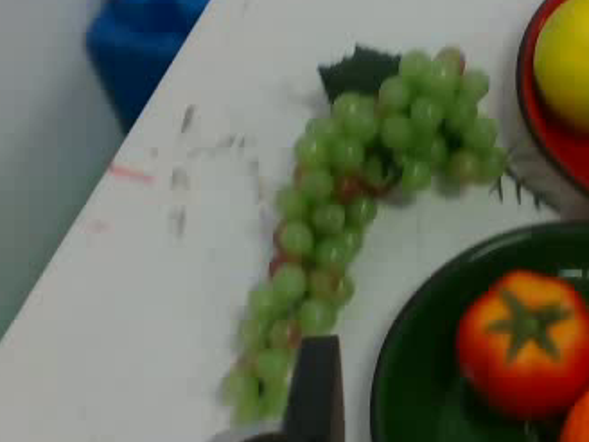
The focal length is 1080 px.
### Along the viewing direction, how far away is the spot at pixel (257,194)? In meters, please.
0.676 m

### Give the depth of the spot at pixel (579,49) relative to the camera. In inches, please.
24.2 in

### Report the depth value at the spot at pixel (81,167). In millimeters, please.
924 mm

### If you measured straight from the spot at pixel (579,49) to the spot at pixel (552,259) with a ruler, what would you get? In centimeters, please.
12.5 cm

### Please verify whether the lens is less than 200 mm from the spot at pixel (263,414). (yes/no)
no

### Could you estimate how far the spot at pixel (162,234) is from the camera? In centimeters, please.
67.0 cm

